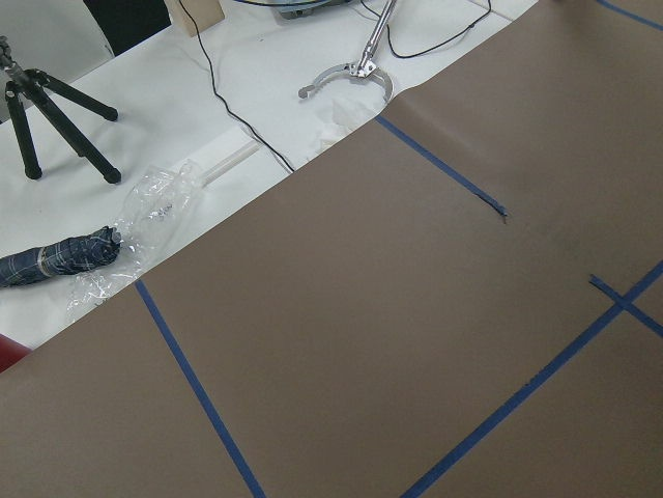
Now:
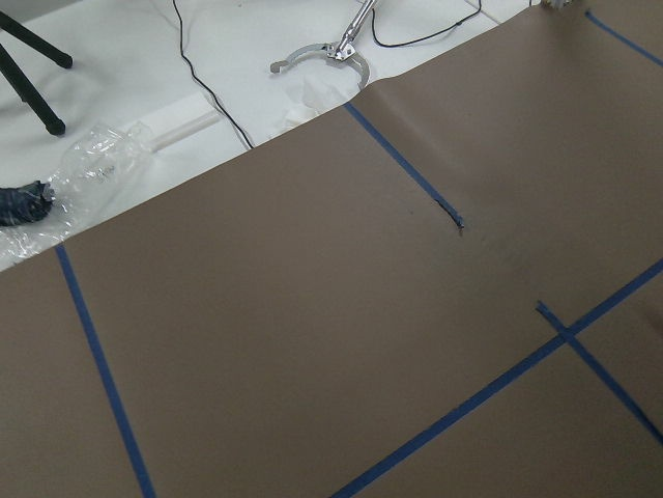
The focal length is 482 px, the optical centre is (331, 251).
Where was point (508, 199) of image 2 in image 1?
[546, 184]
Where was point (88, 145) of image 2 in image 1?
[145, 188]
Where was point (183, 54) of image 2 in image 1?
[217, 92]
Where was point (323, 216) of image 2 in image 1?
[373, 222]
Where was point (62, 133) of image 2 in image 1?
[119, 180]
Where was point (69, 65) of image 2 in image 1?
[115, 118]
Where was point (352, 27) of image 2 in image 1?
[370, 44]
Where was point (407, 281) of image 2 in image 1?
[462, 272]
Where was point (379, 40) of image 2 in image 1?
[397, 53]
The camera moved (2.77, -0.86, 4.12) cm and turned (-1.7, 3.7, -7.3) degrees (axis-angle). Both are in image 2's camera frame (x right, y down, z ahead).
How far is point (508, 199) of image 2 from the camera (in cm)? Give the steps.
In image 1: (546, 184)
Lens distortion: small
With the camera's turn undone = (546, 184) rotated by (1.7, -3.7, 7.3) degrees = (518, 197)
Parallax in x = 518 - 508 = 10 px
Pixels from centre = 518 - 331 = 187 px
Depth = (focal length * move right - pixels from centre * move ahead) / parallax = (482 * 2.77 - 187 * 4.12) / 10 = (1335.14 - 770.44) / 10 = 564.7 / 10 = 56.5 cm
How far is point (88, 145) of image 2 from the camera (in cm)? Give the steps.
In image 1: (145, 188)
Lens distortion: small
With the camera's turn undone = (145, 188) rotated by (1.7, -3.7, 7.3) degrees = (118, 146)
Parallax in x = 118 - 88 = 30 px
Pixels from centre = 118 - 331 = -213 px
Depth = (focal length * move right - pixels from centre * move ahead) / parallax = (482 * 2.77 - (-213) * 4.12) / 30 = (1335.14 - (-877.56)) / 30 = 2212.7 / 30 = 73.8 cm
